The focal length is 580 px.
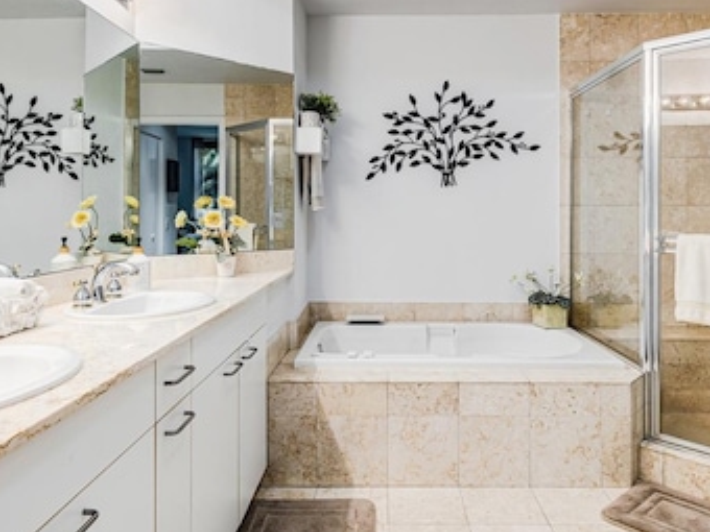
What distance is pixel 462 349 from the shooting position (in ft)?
10.5

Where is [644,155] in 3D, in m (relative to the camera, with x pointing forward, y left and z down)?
(2.48, -1.27, -0.49)

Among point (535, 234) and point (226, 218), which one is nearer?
point (226, 218)

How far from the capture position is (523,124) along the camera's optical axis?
3242 millimetres

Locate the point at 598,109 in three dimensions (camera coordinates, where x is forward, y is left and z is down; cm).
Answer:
(294, -127, -82)

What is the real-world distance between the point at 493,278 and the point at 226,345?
188 centimetres

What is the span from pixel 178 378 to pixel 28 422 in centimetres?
59

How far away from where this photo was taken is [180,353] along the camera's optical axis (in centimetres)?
150

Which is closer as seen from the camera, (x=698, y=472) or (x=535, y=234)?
(x=698, y=472)

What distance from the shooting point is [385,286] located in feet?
11.0

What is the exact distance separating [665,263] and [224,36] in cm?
218

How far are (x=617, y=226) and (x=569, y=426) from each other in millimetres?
1006

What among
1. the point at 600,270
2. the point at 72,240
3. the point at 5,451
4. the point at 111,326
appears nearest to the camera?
the point at 5,451

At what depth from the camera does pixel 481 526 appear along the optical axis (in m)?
2.22

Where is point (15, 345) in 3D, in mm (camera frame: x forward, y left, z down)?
(1349, 747, 167)

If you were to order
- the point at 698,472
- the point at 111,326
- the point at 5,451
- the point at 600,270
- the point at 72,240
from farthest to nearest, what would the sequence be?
the point at 600,270 > the point at 698,472 > the point at 72,240 > the point at 111,326 > the point at 5,451

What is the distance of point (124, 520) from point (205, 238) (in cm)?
155

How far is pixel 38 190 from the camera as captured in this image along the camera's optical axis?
173cm

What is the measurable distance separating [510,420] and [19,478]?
195 centimetres

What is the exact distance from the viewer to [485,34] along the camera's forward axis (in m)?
3.21

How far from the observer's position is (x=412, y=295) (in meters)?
3.36

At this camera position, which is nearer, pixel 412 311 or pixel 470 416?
pixel 470 416

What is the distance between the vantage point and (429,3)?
3.00 m
